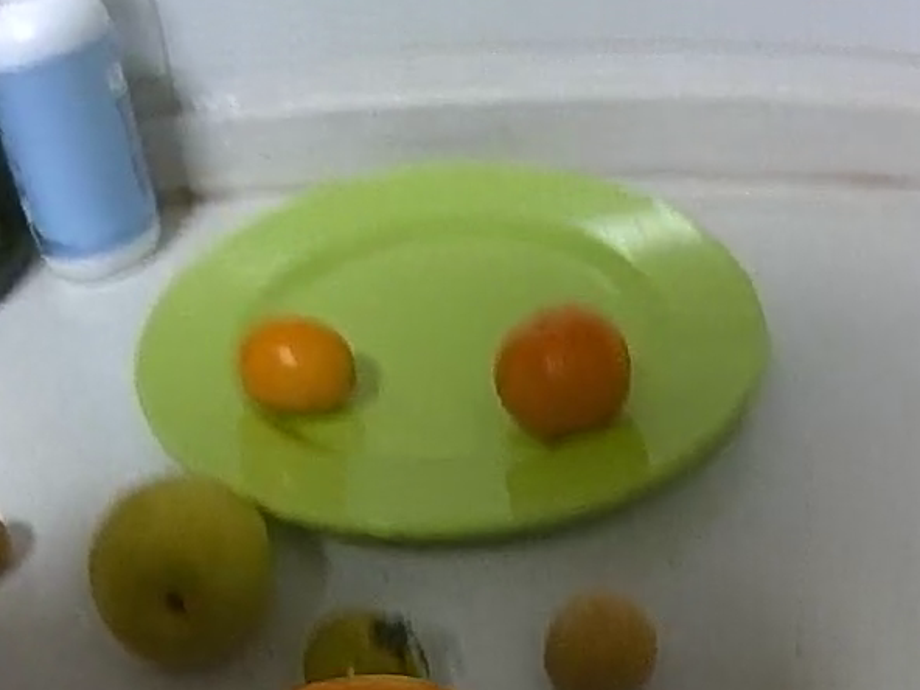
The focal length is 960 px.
1. the large green apple at (177,564) how wide
Answer in cm.
Approximately 4.7 cm.
2. Where along the depth axis is the large green apple at (177,564), counting from the camera, in cm?
Approximately 23.2 cm.
